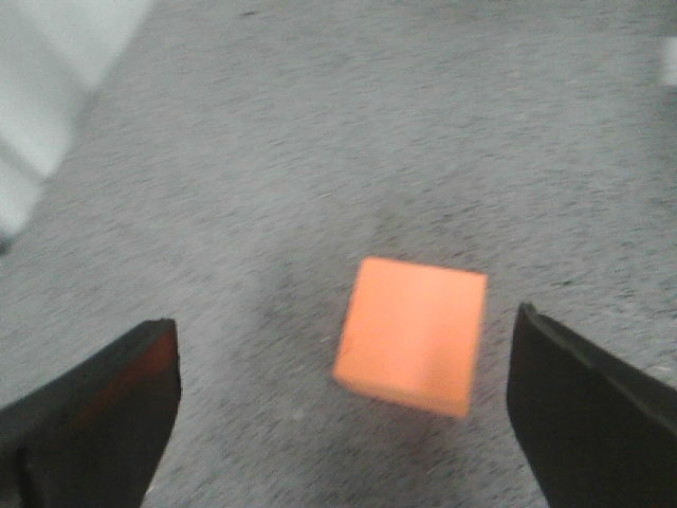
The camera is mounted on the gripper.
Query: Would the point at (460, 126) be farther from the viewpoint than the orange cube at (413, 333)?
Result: yes
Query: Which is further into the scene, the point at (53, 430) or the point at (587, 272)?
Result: point at (587, 272)
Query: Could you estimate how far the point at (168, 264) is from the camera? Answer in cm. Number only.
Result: 36.8
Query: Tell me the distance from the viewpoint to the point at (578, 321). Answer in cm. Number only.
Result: 28.4
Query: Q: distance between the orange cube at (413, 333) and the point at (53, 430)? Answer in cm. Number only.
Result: 19.2
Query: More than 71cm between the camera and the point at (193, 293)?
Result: no
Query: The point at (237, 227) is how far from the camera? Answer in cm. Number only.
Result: 36.7
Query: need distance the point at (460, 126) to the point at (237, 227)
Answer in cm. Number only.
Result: 17.0
